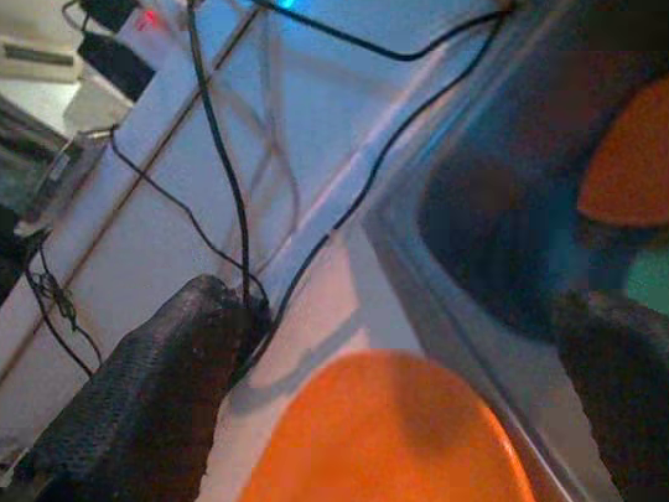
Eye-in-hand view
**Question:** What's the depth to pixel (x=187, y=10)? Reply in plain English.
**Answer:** The distance between the lens and pixel (x=187, y=10) is 0.468 meters.

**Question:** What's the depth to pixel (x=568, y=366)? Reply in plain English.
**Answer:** The distance between the lens and pixel (x=568, y=366) is 0.097 meters.

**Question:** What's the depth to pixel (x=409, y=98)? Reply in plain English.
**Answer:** The distance between the lens and pixel (x=409, y=98) is 0.514 meters.

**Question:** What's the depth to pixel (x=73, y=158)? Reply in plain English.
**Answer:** The distance between the lens and pixel (x=73, y=158) is 0.468 meters.

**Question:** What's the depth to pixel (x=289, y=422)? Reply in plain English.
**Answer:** The distance between the lens and pixel (x=289, y=422) is 0.295 meters.

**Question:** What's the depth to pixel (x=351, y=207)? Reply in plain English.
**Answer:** The distance between the lens and pixel (x=351, y=207) is 0.529 meters.

